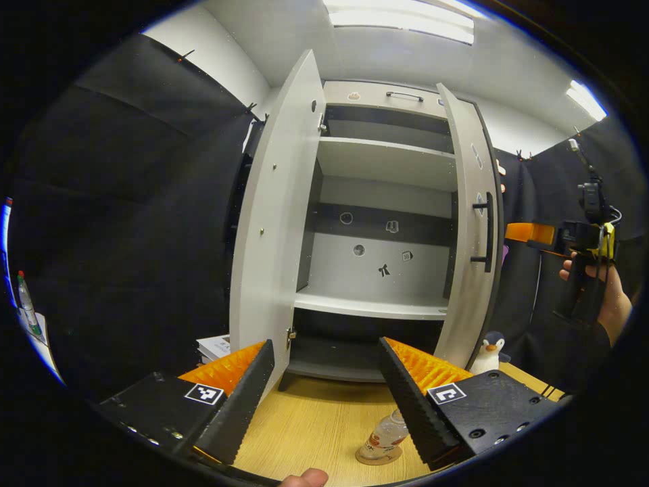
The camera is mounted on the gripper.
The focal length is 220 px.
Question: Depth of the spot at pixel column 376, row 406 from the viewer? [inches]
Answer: 16 inches.

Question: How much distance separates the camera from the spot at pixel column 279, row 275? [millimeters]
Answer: 326 millimeters.

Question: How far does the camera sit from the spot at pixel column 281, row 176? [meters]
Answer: 0.28 meters.

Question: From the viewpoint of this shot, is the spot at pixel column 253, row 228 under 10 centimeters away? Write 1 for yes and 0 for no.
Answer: 0

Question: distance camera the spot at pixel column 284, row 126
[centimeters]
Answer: 25 centimeters.

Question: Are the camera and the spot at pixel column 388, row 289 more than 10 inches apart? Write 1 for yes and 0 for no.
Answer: 1

